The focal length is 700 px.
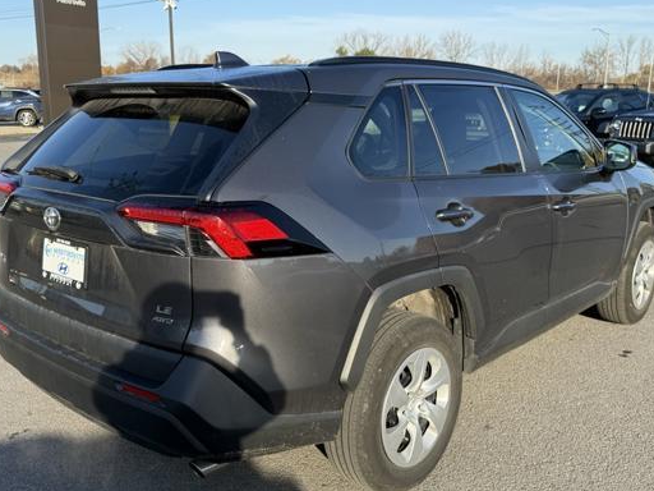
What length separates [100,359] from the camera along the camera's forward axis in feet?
8.73

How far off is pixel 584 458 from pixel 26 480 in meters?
2.62

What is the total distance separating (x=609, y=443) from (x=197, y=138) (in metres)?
2.53

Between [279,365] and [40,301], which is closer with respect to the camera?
[279,365]

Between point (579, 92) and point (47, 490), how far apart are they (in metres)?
18.1

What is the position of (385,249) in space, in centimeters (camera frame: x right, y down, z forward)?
(23, 2, 276)

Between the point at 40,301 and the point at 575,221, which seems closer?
the point at 40,301

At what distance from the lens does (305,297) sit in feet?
8.23

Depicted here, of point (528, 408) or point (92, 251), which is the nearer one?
point (92, 251)

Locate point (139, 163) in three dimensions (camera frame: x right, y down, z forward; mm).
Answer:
(-719, -316, 2704)

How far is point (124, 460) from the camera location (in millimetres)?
3332

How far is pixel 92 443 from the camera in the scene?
11.5 ft

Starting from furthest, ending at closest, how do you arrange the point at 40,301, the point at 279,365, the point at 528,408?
the point at 528,408 → the point at 40,301 → the point at 279,365

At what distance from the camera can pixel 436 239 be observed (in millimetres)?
3018

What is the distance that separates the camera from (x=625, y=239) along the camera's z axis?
481 centimetres

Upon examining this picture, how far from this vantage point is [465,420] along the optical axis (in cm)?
375

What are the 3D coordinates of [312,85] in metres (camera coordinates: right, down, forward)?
(-0.06, -0.63, 2.77)

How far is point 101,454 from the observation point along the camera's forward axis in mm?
3385

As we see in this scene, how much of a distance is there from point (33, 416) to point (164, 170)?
194 centimetres

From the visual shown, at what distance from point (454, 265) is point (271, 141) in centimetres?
106

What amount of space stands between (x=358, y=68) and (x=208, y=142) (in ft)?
2.64

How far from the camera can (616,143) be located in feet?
15.6

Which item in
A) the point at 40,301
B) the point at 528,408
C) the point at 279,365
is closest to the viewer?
the point at 279,365
